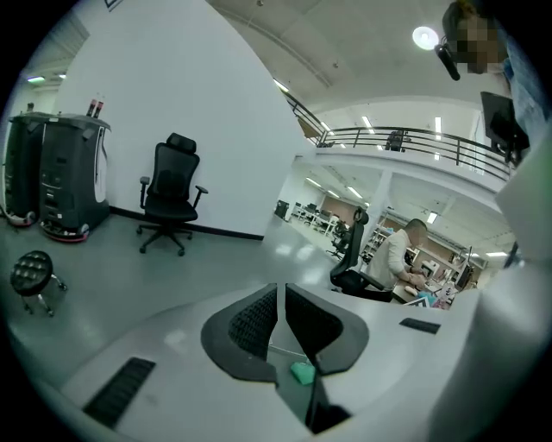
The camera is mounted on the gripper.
**Question:** Find the real distance, not the image one, between pixel column 279, row 102 and pixel column 291, row 239.
**Answer:** 2.65 m

**Question:** Depth to pixel column 198, row 276, please.
**Answer:** 1.00 m

**Question:** How much more depth does pixel column 291, row 239 have than pixel column 289, row 165?
**Answer:** 1.08 m

